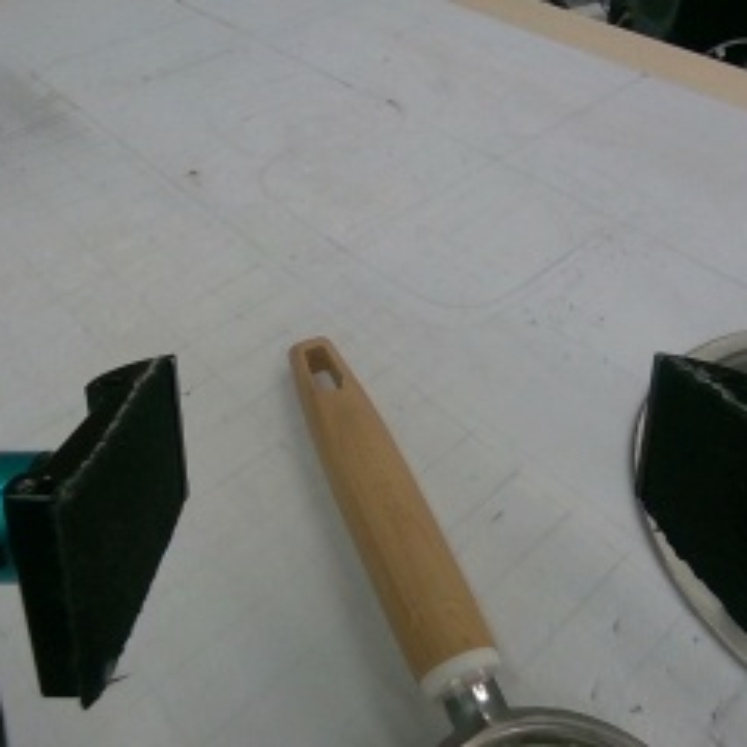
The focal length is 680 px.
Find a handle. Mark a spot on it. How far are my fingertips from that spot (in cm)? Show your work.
Where the fingertips would meet: pixel (395, 412), depth: about 11.2 cm
Handle: pixel (437, 620), depth: about 15.9 cm
Ahead = object depth - fingertip depth = 15.9 - 11.2 = 4.7 cm
Right of the fingertips: about 1.4 cm
Down from the fingertips: about 5.2 cm
Distance = sqrt(ahead^2 + right^2 + down^2) = sqrt(4.7^2 + 1.4^2 + 5.2^2) = 7.1 cm
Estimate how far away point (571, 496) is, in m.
0.203
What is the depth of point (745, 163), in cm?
31.6
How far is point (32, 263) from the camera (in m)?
0.290
